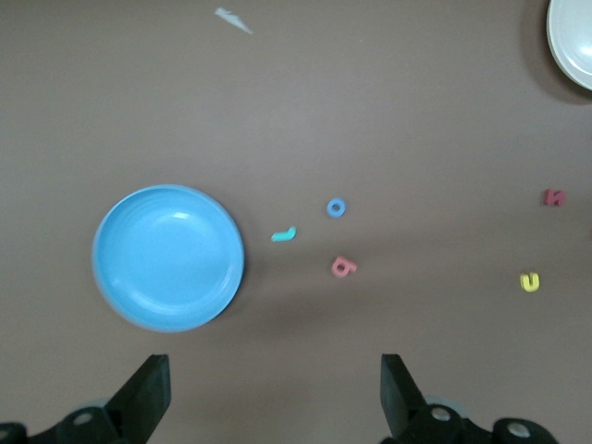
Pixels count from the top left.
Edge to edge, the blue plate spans 19.9 centimetres.
